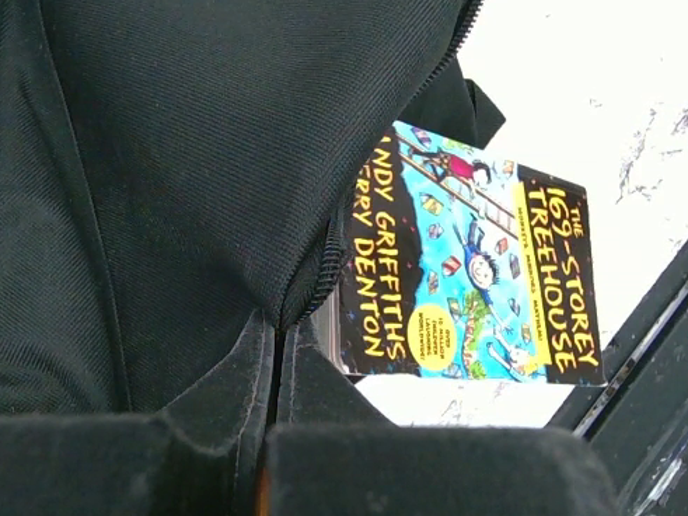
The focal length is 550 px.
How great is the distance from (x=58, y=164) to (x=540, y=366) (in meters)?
0.271

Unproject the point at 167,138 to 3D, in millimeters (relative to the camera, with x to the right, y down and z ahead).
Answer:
(-57, -39, 175)

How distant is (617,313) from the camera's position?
397 millimetres

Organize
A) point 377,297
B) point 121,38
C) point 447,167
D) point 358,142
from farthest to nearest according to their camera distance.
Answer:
point 447,167 > point 377,297 > point 121,38 > point 358,142

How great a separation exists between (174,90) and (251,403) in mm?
123

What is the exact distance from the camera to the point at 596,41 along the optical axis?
395 millimetres

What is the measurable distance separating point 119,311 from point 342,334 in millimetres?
98

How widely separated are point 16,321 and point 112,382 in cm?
4.8

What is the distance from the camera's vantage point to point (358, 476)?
0.105 feet

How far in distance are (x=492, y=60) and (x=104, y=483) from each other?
384 millimetres

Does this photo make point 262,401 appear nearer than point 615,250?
Yes

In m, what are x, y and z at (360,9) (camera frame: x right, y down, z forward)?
(0.005, -0.072, 0.159)

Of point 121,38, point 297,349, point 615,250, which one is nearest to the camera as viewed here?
point 297,349

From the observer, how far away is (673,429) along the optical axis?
1.340 ft

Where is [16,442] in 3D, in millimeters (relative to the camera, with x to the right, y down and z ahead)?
(-20, 11, 32)

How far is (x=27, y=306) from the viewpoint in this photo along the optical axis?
0.228m

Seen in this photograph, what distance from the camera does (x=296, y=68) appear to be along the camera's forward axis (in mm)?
160

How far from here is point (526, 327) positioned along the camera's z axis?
1.035 feet

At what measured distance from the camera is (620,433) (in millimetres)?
397

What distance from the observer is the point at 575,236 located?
0.355 metres

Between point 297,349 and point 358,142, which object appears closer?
point 297,349

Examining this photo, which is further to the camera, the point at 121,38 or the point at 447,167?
the point at 447,167

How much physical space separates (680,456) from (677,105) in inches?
10.05
